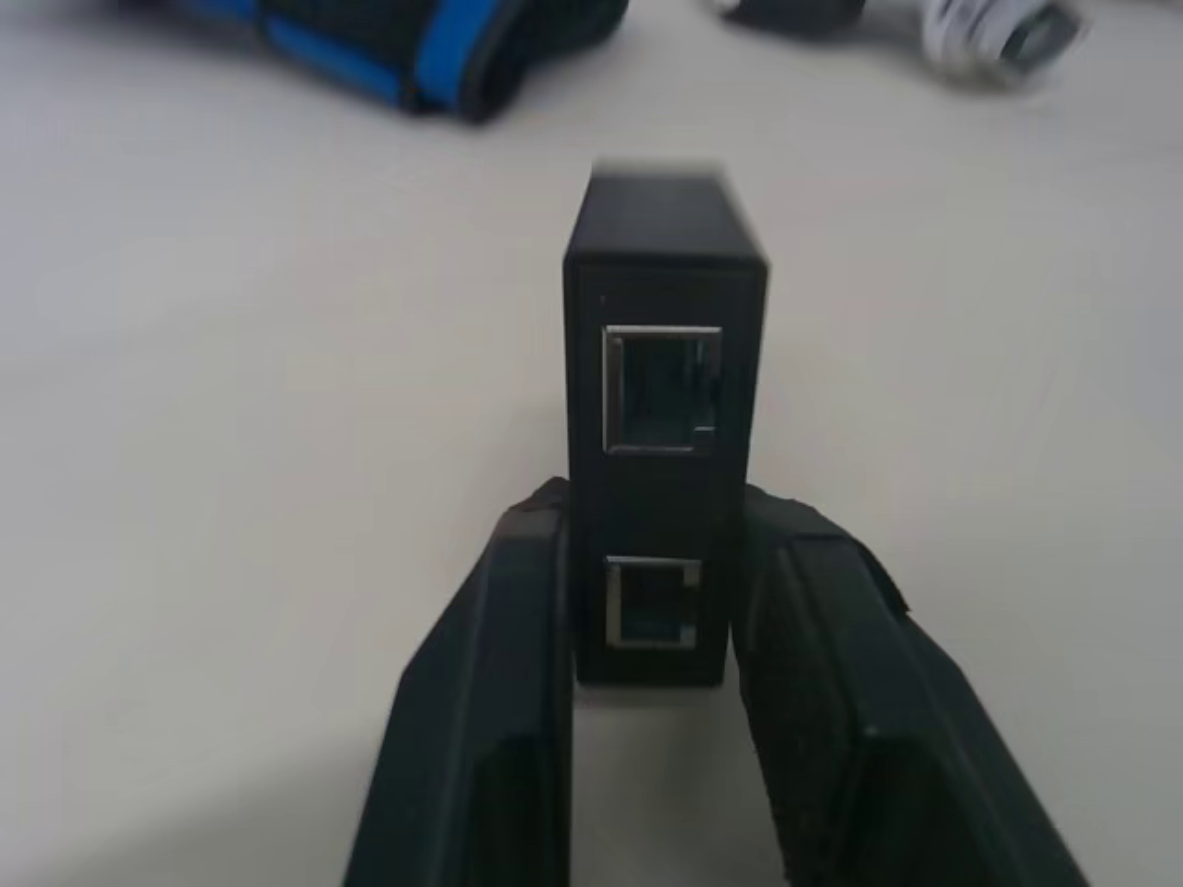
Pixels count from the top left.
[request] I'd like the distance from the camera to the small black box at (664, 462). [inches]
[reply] 3.2 inches
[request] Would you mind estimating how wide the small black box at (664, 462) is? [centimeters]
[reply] 2.0 centimeters
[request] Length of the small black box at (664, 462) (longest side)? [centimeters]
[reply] 6.9 centimeters
